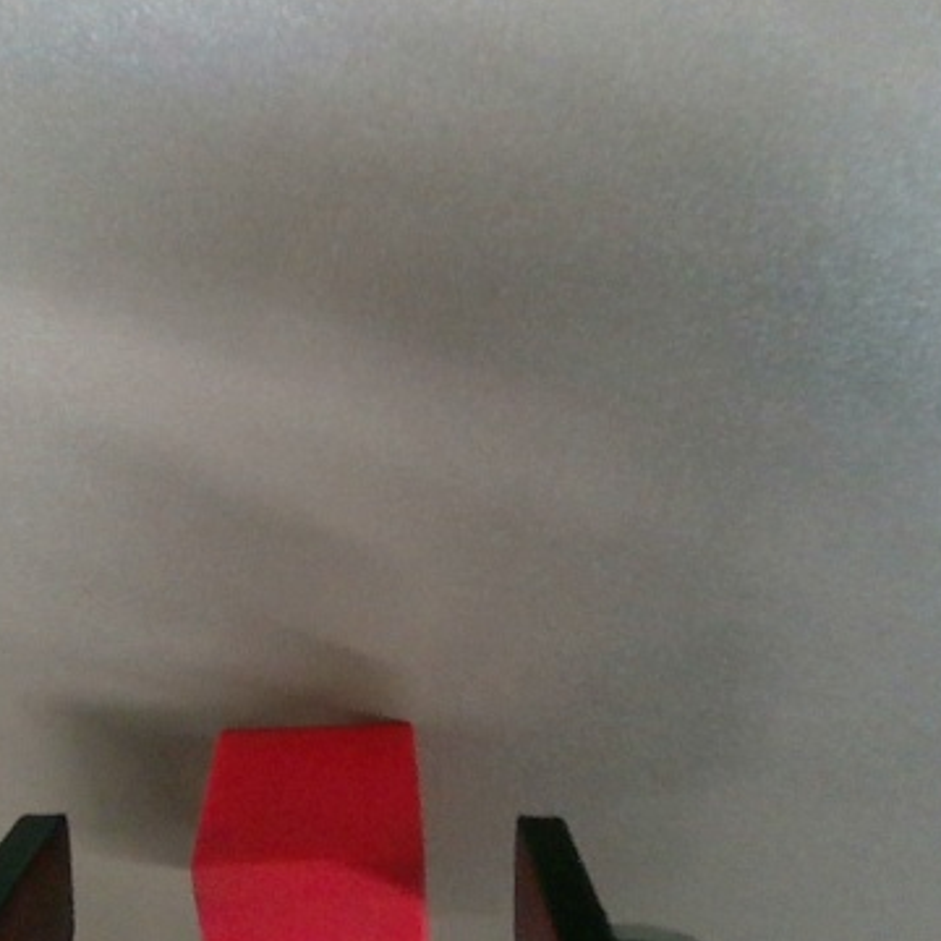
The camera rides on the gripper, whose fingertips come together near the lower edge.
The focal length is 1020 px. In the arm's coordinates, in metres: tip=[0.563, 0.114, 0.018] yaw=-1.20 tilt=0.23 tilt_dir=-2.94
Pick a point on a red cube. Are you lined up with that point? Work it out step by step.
Red cube: pixel (314, 874)
Where the gripper would land: (291, 901)
Error right in the picture ≈ 0.005 m
Error up in the picture ≈ 0.016 m
Picture right, in the arm's axes = (cos(yaw), sin(yaw)) = (cos(-1.20), sin(-1.20)) = (0.362, -0.932)
Picture up, in the arm's axes = (-sin(yaw), cos(yaw)) = (0.932, 0.362)
Move = error right × picture right + error up × picture up = 0.005 × (0.362, -0.932) + 0.016 × (0.932, 0.362) = (0.017, 0.001) m
Goal = tip + move = (0.563, 0.114) + (0.017, 0.001) = (0.580, 0.115) m
Distance to move = √(0.017² + 0.001²) = 0.017 m
Lined up (within 0.02 m)? 0.017 < 0.02, so yes
